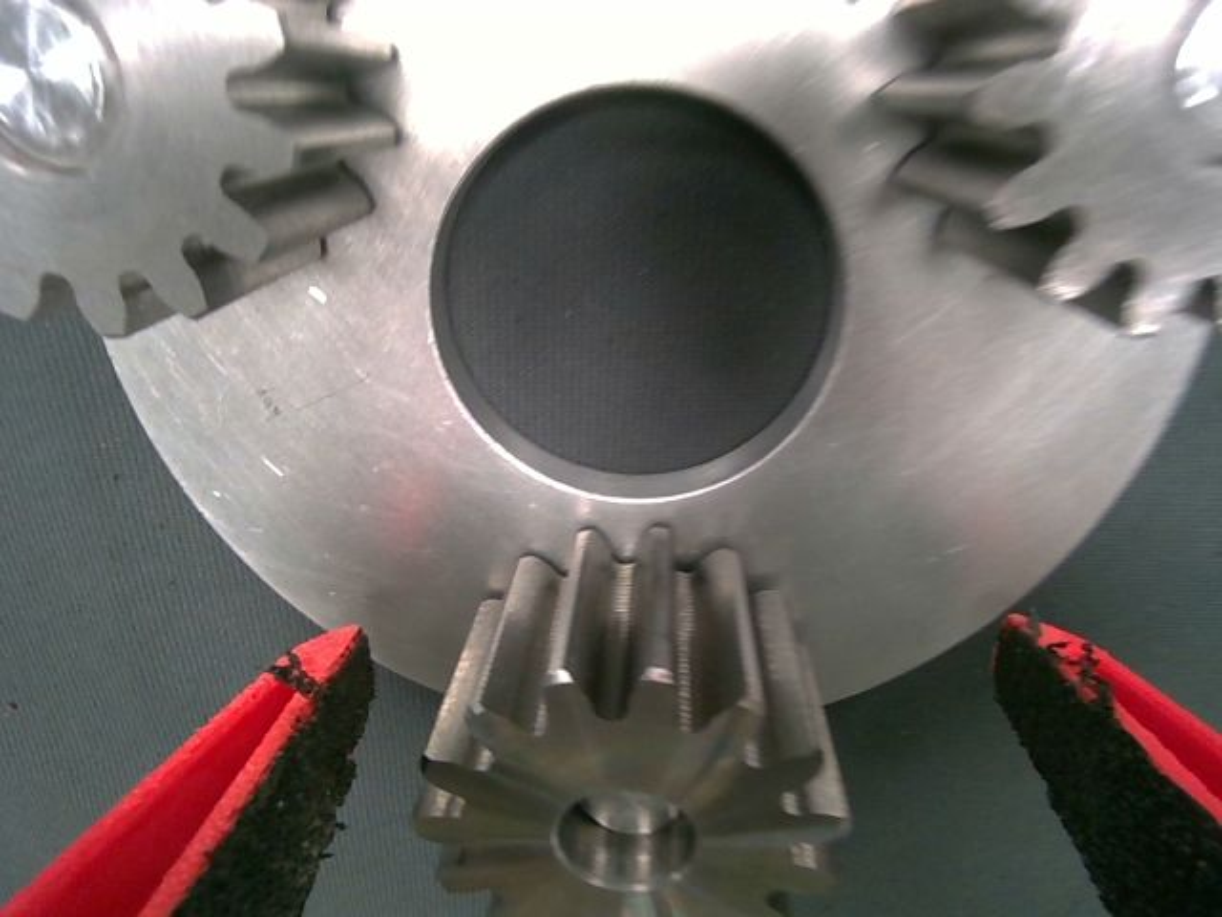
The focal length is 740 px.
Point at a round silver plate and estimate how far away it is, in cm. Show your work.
Location: (978, 421)
Endpoints: (372, 86), (938, 652)
Size in pixels = √((938 − 372)² + (652 − 86)²) = 800 px
Real size ≈ 10.6 cm
Distance = focal length × real size ÷ size in pixels = 740 × 10.6 ÷ 800 = 9.8 cm
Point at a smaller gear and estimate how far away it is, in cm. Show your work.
Location: (631, 759)
Endpoints: (438, 723), (823, 723)
Size in pixels = 823 − 438 = 385 px
Real size ≈ 4.5 cm
Distance = focal length × real size ÷ size in pixels = 740 × 4.5 ÷ 385 = 8.6 cm
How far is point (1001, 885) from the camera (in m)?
0.143
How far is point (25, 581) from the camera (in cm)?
11.9
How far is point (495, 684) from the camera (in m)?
0.081
